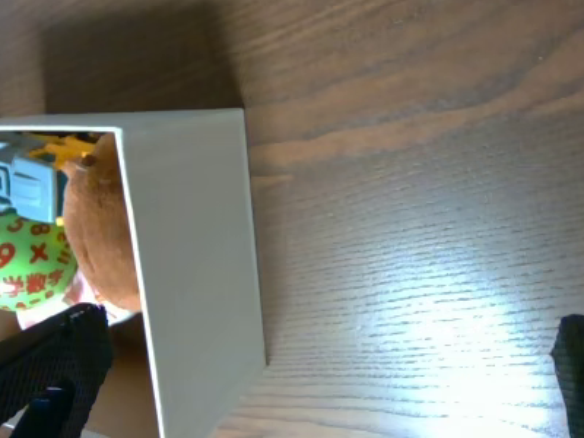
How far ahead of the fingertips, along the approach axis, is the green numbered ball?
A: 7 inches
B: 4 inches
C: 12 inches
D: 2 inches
A: 7 inches
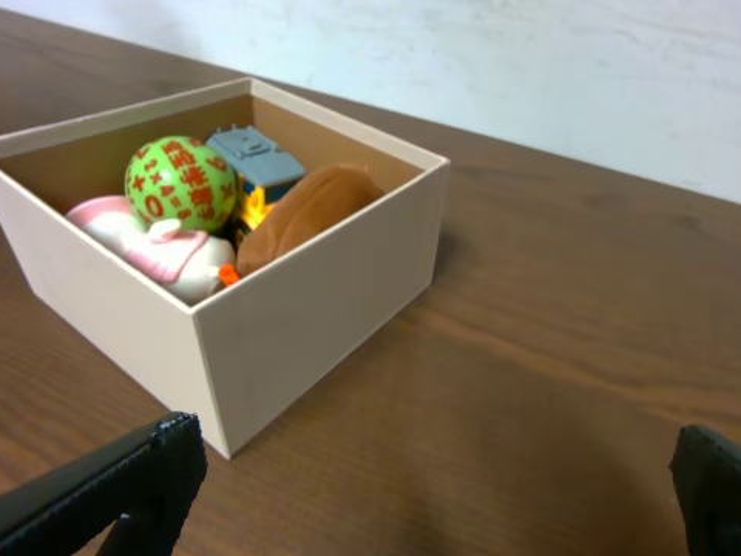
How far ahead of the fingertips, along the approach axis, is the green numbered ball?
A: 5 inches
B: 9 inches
B: 9 inches
